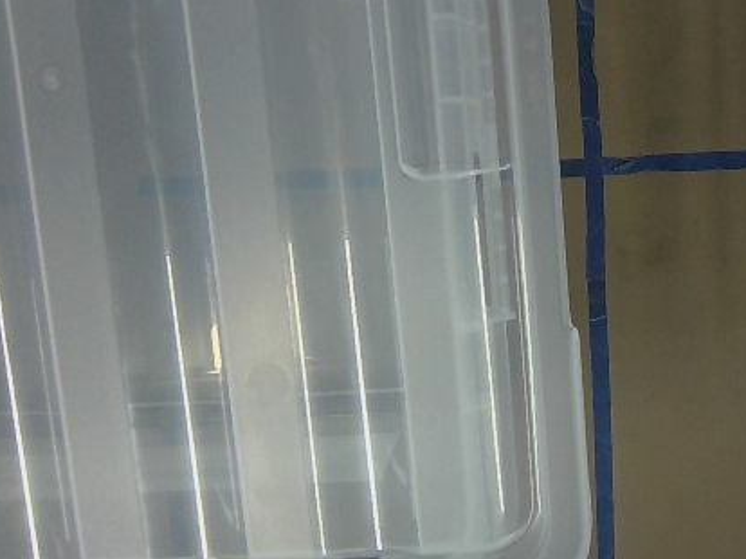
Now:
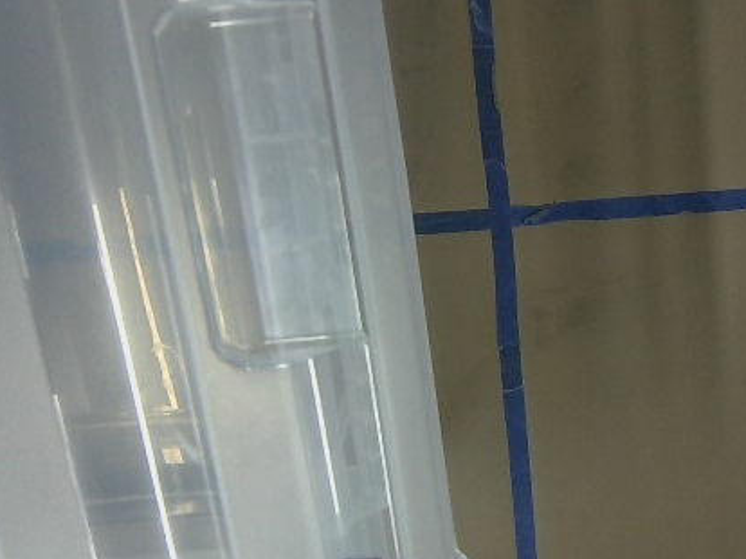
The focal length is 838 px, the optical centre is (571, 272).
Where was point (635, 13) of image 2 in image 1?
out of view
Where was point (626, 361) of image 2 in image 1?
[697, 297]
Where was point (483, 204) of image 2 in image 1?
[580, 155]
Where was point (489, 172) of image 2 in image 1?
[586, 127]
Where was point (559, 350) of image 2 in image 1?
[639, 285]
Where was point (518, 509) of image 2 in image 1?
[598, 428]
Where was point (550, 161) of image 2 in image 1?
[637, 119]
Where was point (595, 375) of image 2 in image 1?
[670, 309]
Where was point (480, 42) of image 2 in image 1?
[583, 19]
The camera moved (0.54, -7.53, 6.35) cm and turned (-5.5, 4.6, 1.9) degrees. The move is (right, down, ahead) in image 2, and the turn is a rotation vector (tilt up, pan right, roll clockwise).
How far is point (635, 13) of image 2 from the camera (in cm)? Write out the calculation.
Match in image 1: out of view, so can't triangulate
Depth by eye ≈ 36.8 cm
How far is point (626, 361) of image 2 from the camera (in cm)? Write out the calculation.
Match in image 1: (697, 297)
Lens distortion: small
Without the rotation = (697, 297) rotated by (5.5, -4.6, -1.9) degrees = (628, 214)
Disparity in y = 214 - 361 = -147 px
Pixels from centre = 214 - 272 = -58 px
Depth = (focal length · move down - pixels from centre · move ahead) / disparity = (838 · (-7.53) - (-58) · 6.35) / (-147) = (-6310.14 - (-368.3)) / (-147) = -5941.84 / (-147) = 40.4 cm
